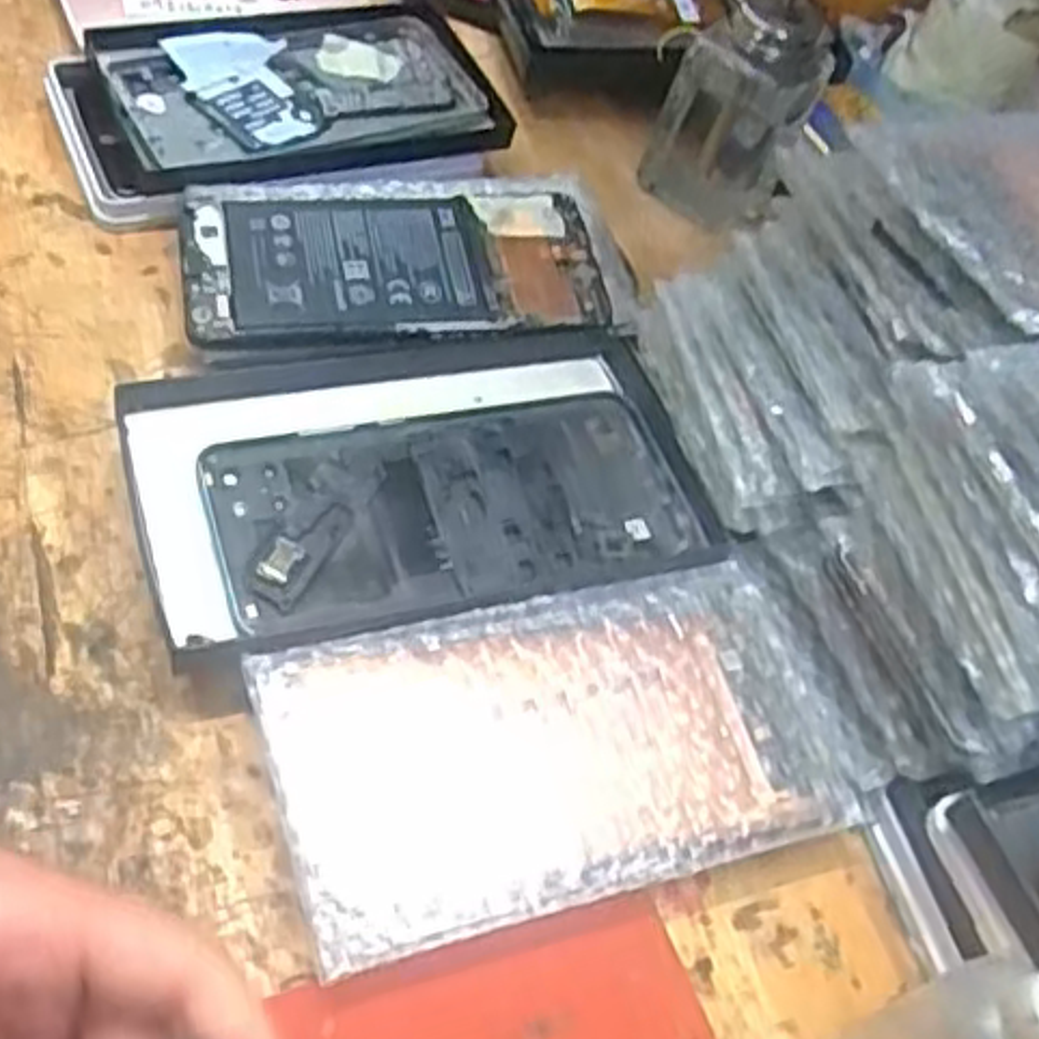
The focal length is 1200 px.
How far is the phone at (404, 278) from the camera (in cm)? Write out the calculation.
Edges: (184, 305), (633, 295)
Physical size parallel to the image plane ~ 17.6 cm
Size in the image = sqrt((633 - 184)**2 + (305 - 295)**2) = 449 px
Depth = focal length * physical size / size in the image = 1200 * 17.6 / 449 = 47.0 cm
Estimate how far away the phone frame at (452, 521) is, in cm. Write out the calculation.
Edges: (217, 556), (685, 488)
Physical size parallel to the image plane ~ 16.2 cm
Size in the image = sqrt((685 - 217)**2 + (556 - 488)**2) = 473 px
Depth = focal length * physical size / size in the image = 1200 * 16.2 / 473 = 41.1 cm
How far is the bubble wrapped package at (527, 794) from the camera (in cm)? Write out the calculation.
Edges: (283, 841), (842, 684)
Physical size parallel to the image plane ~ 17.2 cm
Size in the image = sqrt((842 - 283)**2 + (841 - 684)**2) = 581 px
Depth = focal length * physical size / size in the image = 1200 * 17.2 / 581 = 35.5 cm
